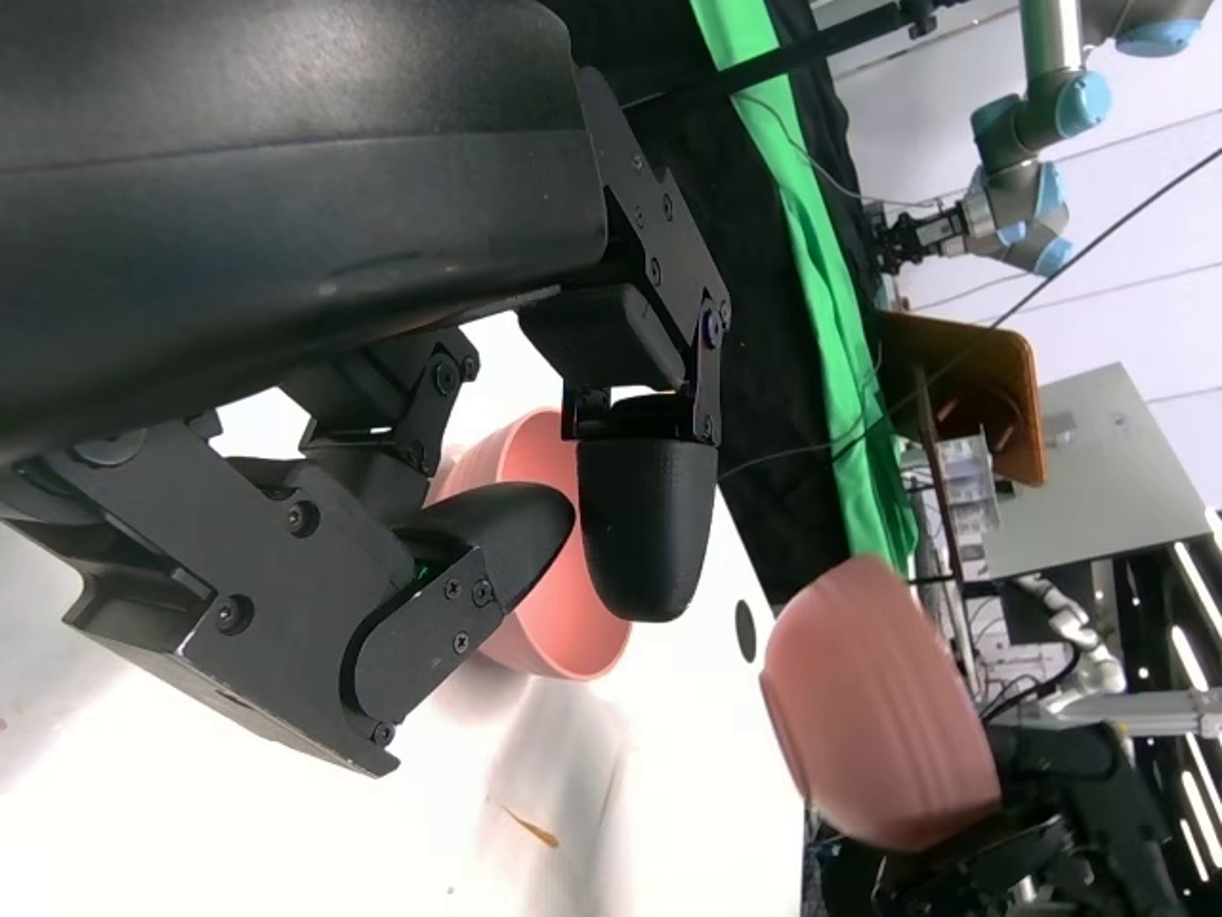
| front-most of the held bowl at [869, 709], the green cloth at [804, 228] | held bowl |
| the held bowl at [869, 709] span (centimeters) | 10 |
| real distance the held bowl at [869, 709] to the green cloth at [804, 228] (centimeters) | 82 |
